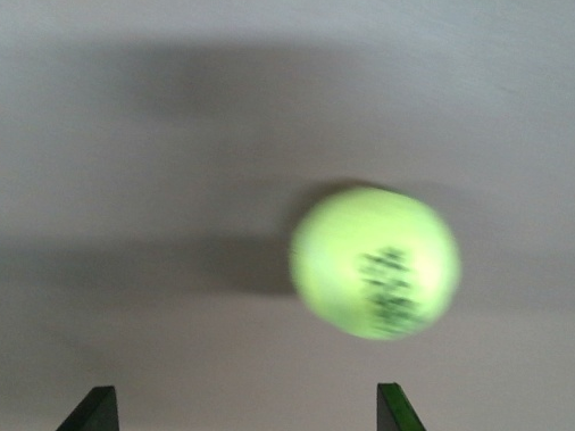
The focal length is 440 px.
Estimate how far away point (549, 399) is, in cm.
26.6
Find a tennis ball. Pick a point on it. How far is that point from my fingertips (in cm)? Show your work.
Where the fingertips would meet: pixel (247, 392), depth ≈ 16.4 cm
Tennis ball: pixel (373, 254), depth ≈ 17.9 cm
Forward = object depth - fingertip depth = 17.9 - 16.4 = 1.5 cm
Right of the fingertips ≈ 5.0 cm
Down from the fingertips ≈ -5.1 cm
Total distance = √(forward² + right² + down²) = √(1.5² + 5.0² + (-5.1)²) = 7.3 cm
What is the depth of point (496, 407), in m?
0.27
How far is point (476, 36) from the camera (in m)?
0.20
